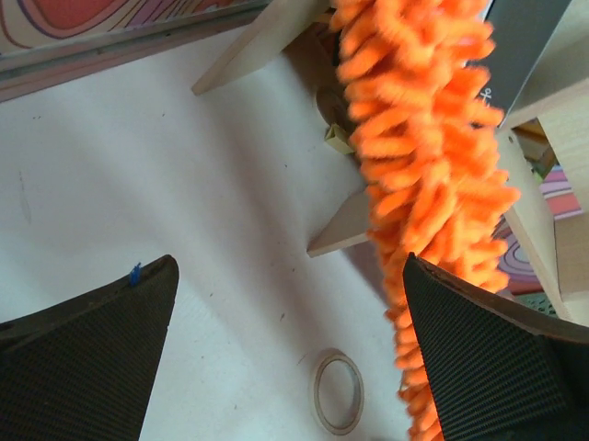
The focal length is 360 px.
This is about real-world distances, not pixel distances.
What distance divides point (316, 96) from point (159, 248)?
15.41 inches

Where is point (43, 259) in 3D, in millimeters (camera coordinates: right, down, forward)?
(-195, 31, 278)

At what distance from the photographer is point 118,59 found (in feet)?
1.274

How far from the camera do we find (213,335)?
0.358 metres

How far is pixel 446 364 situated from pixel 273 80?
519mm

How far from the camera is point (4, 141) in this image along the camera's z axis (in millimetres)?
283

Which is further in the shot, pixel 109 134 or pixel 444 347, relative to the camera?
pixel 109 134

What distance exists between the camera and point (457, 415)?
0.100 m

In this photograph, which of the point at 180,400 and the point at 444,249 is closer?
the point at 444,249

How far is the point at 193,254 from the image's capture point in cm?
37.0

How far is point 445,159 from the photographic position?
14.9cm

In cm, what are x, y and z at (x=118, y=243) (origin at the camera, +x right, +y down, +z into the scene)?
(-15.8, 2.0, 32.1)

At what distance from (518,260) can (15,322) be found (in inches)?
36.89

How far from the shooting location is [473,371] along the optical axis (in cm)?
9.2

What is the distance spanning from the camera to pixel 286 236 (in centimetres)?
47.0

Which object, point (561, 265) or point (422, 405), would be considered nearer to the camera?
point (422, 405)

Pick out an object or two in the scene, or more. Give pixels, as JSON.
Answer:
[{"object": "tape ring", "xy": [338, 393]}]

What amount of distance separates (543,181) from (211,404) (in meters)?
0.467
